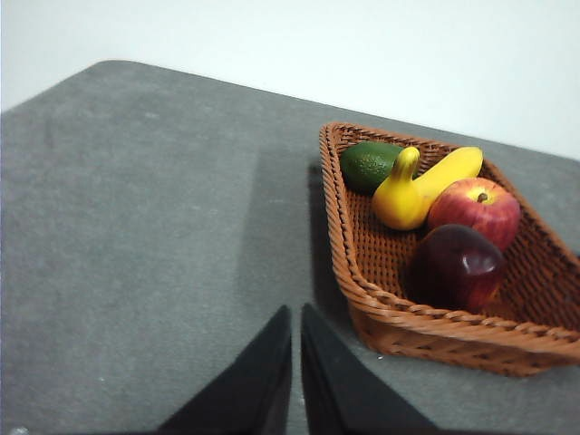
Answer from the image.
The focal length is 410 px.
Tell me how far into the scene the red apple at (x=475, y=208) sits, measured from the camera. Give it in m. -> Approximately 0.327 m.
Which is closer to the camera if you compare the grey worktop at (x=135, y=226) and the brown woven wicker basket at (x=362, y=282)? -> The brown woven wicker basket.
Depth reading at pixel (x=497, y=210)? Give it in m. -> Approximately 0.326 m.
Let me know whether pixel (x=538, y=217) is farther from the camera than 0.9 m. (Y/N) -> N.
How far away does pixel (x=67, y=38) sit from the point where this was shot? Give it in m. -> Approximately 0.650 m.
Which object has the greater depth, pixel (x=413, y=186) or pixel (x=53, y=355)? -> Pixel (x=413, y=186).
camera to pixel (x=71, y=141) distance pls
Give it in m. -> Approximately 0.416 m.
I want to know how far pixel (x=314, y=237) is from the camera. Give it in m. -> Approximately 0.370 m.
